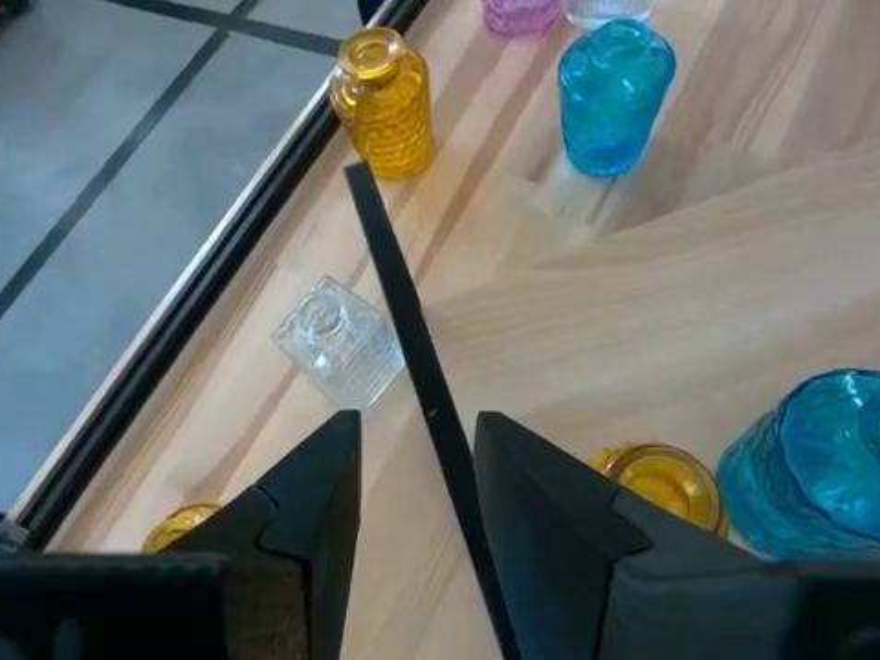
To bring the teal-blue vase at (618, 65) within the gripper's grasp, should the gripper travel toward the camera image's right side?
yes
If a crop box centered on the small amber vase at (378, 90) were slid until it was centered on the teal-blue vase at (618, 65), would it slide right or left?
right
